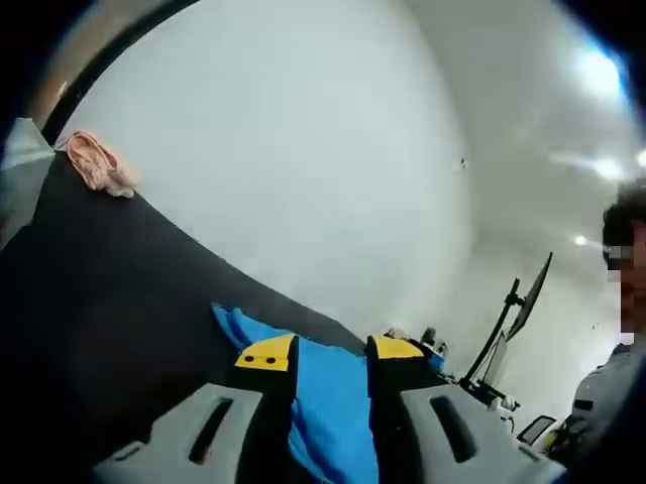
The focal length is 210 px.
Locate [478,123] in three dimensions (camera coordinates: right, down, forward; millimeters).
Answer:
(1278, -1000, 1240)

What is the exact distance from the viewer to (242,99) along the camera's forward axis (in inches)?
18.54

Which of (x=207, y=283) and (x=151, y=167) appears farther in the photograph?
(x=151, y=167)

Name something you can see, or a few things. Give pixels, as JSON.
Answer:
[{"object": "person", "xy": [633, 287]}, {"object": "crumpled pink cloth", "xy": [98, 163]}, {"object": "black table", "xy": [121, 303]}, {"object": "blue cloth", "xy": [328, 402]}]

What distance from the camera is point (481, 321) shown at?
6.134ft

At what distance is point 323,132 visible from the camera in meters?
0.661

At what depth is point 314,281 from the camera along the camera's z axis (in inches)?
33.03

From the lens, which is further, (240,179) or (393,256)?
(393,256)

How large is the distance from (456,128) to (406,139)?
779mm

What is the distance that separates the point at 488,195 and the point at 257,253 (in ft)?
7.457

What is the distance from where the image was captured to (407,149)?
95.0cm

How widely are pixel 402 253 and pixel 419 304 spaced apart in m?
0.711

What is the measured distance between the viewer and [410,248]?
1.220m

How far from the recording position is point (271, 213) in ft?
2.116

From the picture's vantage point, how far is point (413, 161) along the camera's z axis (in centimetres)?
100.4

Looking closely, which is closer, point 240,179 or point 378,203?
point 240,179

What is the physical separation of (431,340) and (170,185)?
8.648ft

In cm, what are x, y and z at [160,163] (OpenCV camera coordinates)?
(-43.0, -20.4, 40.2)
